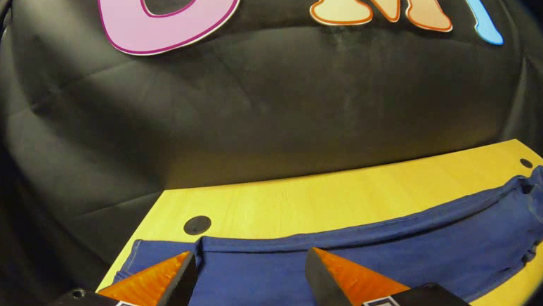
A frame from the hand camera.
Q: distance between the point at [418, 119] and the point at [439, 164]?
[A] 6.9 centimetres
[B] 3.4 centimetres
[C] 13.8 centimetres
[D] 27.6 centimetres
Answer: C
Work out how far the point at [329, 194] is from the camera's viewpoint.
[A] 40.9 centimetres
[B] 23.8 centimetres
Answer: A
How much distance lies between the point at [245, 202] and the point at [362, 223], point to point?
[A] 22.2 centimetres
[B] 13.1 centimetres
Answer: A
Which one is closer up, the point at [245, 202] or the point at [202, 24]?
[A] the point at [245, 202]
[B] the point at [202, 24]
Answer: B
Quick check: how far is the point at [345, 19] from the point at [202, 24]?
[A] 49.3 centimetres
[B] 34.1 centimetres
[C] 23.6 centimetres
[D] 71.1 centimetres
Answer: C
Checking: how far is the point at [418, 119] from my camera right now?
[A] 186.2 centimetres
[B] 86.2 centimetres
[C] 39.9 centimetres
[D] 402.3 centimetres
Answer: C
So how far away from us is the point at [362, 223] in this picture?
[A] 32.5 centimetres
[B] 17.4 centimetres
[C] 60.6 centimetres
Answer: A
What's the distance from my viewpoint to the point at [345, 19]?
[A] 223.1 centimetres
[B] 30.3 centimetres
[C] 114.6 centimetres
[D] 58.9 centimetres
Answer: B
